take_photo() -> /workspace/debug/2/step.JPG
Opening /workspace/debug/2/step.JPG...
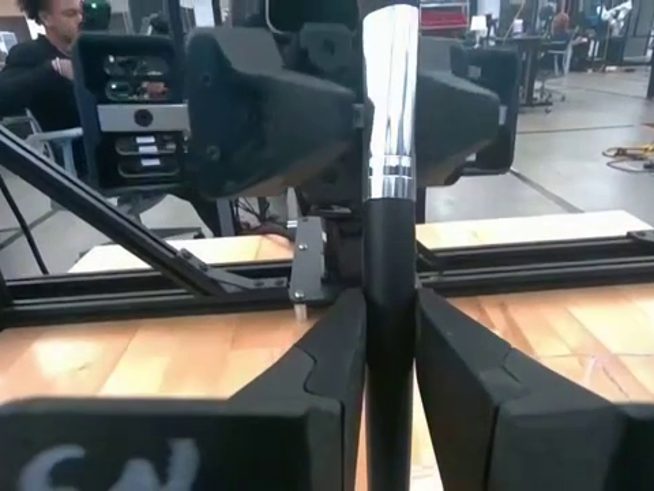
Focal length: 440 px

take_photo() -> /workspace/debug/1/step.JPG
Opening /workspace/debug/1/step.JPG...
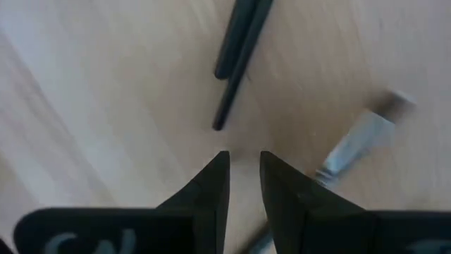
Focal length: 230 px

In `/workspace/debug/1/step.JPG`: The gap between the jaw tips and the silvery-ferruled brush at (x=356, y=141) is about 2 inches.
